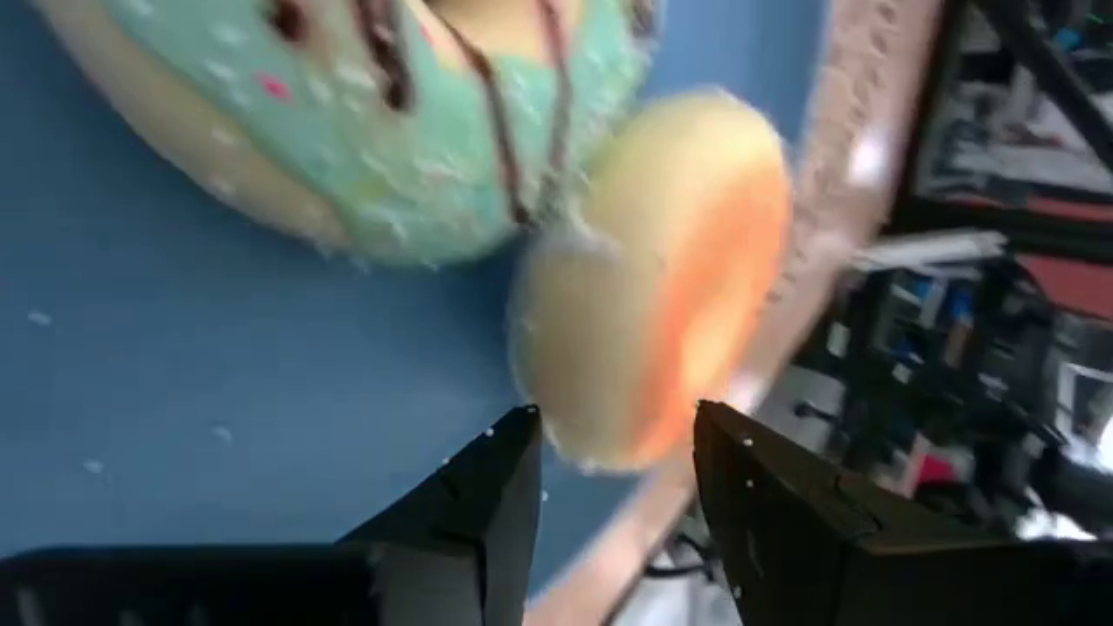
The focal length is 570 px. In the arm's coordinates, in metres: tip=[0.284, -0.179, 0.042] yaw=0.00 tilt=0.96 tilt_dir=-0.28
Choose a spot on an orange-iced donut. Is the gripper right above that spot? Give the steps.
Orange-iced donut: pixel (653, 280)
Going straight down, the gripper lands at: (594, 408)
Gap right in the picture: about 0.010 m
Gap up in the picture: about 0.026 m
Picture right, in the arm's axes = (cos(yaw), sin(yaw)) = (cos(0.00), sin(0.00)) = (1.000, 0.000)
Picture up, in the arm's axes = (-sin(yaw), cos(yaw)) = (0.000, 1.000)
Move = gap right * picture right + gap up * picture up = 0.010 * (1.000, 0.000) + 0.026 * (0.000, 1.000) = (0.010, 0.026) m
Goal = tip + move = (0.284, -0.179) + (0.010, 0.026) = (0.294, -0.153) m
Length of the move = sqrt(0.010^2 + 0.026^2) = 0.028 m
Lined up (within 0.02 m)? 0.028 >= 0.02, so no
